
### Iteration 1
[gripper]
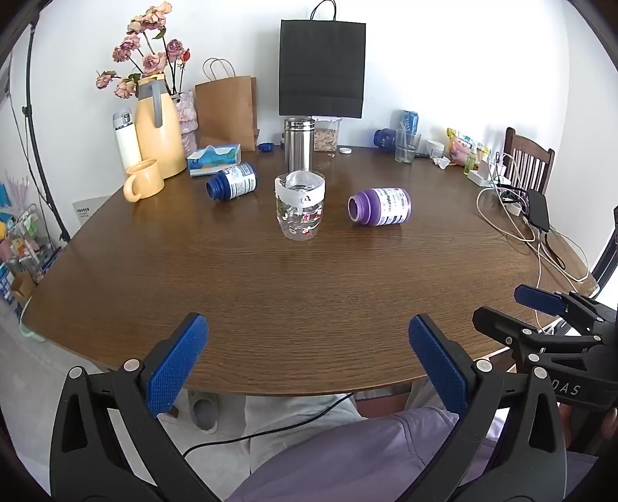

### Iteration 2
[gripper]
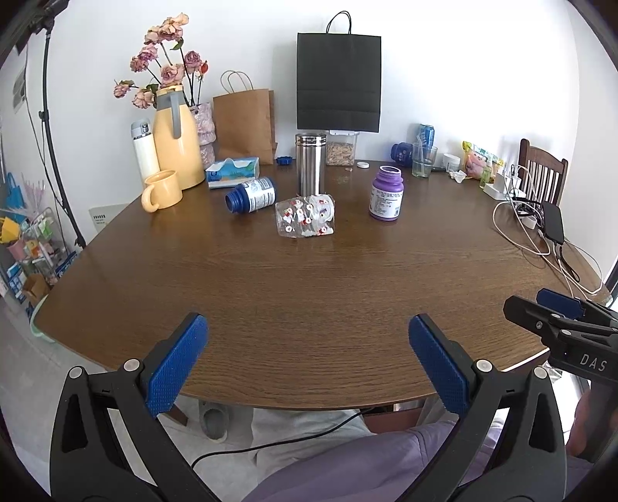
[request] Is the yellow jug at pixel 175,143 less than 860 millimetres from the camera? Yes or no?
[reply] Yes
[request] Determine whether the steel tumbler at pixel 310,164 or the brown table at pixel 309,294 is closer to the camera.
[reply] The brown table
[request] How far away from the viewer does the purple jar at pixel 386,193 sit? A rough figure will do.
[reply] 415 millimetres
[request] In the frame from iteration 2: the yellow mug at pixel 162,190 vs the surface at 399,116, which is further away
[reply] The surface at 399,116
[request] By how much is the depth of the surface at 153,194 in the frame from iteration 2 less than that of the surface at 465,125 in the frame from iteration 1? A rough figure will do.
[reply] 243 millimetres
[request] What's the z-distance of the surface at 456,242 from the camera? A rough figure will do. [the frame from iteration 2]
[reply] 390 millimetres
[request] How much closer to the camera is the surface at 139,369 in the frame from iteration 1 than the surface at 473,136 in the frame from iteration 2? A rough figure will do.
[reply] 637 millimetres
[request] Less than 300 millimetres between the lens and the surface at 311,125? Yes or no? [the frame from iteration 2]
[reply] No
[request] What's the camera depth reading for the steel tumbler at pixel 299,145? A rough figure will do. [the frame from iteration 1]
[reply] 439 millimetres
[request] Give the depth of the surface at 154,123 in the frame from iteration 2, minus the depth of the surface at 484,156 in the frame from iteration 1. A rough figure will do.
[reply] -216 millimetres
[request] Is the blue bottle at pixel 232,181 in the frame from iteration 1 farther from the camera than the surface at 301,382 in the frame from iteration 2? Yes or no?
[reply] Yes
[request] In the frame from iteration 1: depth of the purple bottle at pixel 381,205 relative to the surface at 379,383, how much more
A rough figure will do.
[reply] 159 millimetres
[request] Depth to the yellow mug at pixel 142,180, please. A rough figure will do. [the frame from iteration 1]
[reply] 446 millimetres
